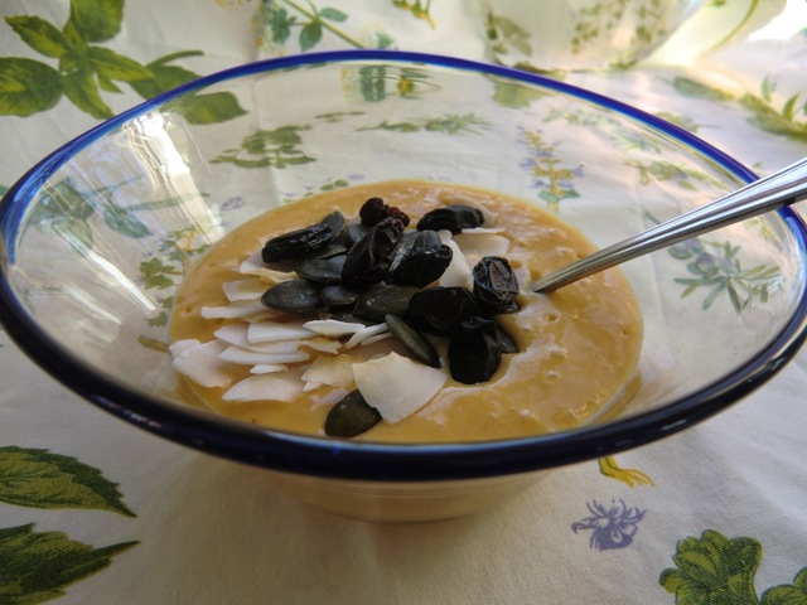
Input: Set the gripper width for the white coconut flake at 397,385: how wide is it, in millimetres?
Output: 14
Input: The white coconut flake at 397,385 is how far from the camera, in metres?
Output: 0.220
